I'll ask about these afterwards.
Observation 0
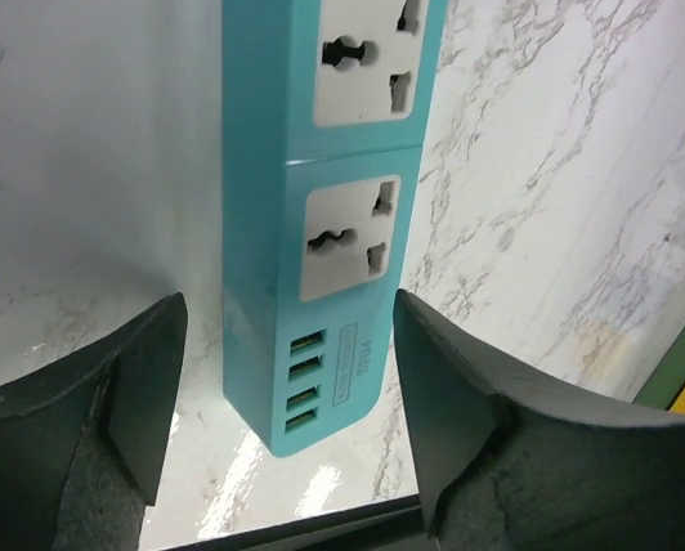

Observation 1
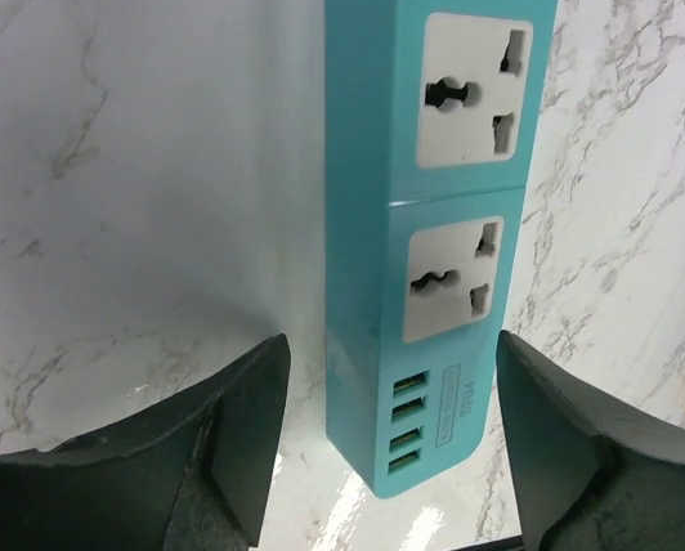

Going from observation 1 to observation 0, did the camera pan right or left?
right
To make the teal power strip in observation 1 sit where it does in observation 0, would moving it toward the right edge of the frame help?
no
